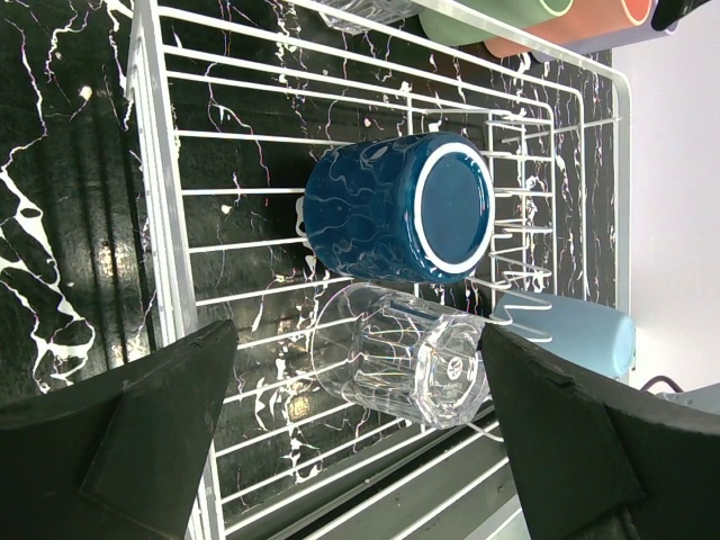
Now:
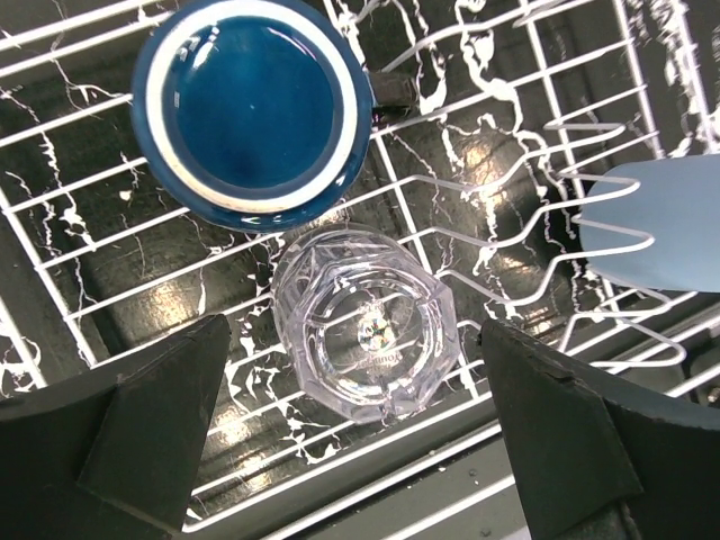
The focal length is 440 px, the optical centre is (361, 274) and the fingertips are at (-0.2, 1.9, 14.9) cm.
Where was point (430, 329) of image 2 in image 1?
[475, 370]
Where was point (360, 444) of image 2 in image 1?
[337, 468]
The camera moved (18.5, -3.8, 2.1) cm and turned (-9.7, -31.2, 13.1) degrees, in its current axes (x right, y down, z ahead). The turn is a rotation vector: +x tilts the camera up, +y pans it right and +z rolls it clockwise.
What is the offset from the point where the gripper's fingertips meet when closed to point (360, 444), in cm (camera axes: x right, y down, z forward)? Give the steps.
In image 1: (337, 468)
Lens distortion: small
With the camera's turn undone = (337, 468) rotated by (9.7, 31.2, -13.1) degrees = (631, 377)
Shift in x = 631 - 360 = 271 px
Pixels from centre = 631 - 361 = 270 px
Depth = (focal length × move right - pixels from centre × move ahead) / shift = (440 × 18.5 - 270 × 2.1) / 271 = (8140 - 567) / 271 = 7573 / 271 = 27.9 cm
Right of the camera = (x - centre x) × depth / focal length = (360 - 361) × 27.9 / 440 = -0.1 cm
Down from the camera = (y - centre y) × depth / focal length = (444 - 274) × 27.9 / 440 = 10.8 cm
From the fingertips = (right, down, depth) - fingertips = (-0.1, 10.8, 27.9) - (-0.2, 1.9, 14.9) = (0.1, 8.9, 13.0) cm
If I closed now, would that point be between the fingertips? no
